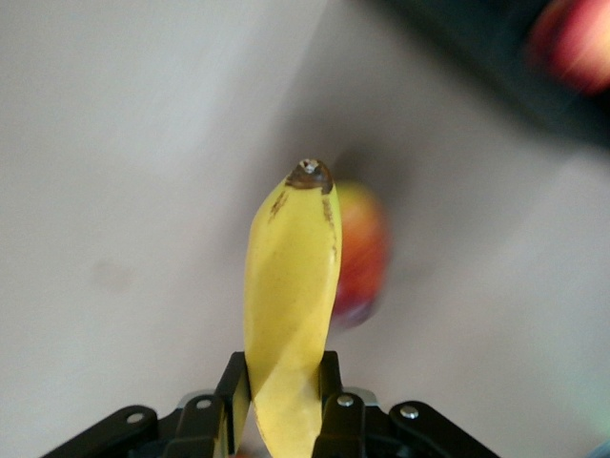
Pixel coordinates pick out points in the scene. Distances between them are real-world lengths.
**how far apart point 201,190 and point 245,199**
0.037 meters.

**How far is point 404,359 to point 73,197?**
0.355 meters.

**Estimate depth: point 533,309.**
0.402 meters.

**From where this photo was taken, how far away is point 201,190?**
0.306 meters.

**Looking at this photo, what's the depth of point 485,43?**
0.285 meters.

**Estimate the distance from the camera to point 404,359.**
0.403 meters.

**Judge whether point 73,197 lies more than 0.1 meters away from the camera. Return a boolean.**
True

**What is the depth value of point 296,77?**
0.283 meters.

